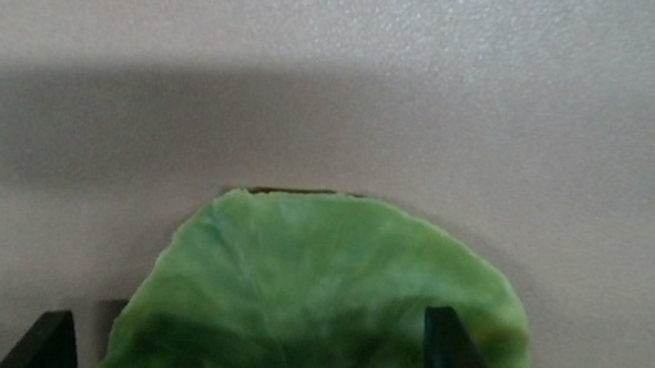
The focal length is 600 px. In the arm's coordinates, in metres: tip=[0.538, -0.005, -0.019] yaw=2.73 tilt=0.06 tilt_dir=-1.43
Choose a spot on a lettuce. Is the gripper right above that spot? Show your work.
Lettuce: pixel (302, 339)
Going straight down, the gripper lands at: (251, 318)
Error right in the picture ≈ 0.014 m
Error up in the picture ≈ 0.005 m, after correcting for the viewing angle (in raw pixels, the point is below the landing spot)
Picture right, in the arm's axes = (cos(yaw), sin(yaw)) = (cos(2.73), sin(2.73)) = (-0.916, 0.400)
Picture up, in the arm's axes = (-sin(yaw), cos(yaw)) = (-0.400, -0.916)
Move = error right × picture right + error up × picture up = 0.014 × (-0.916, 0.400) + 0.005 × (-0.400, -0.916) = (-0.015, 0.001) m
Target = tip + move = (0.538, -0.005) + (-0.015, 0.001) = (0.523, -0.004) m
Distance to move = √((-0.015)² + 0.001²) = 0.015 m
Lined up (within 0.02 m)? 0.015 < 0.02, so yes
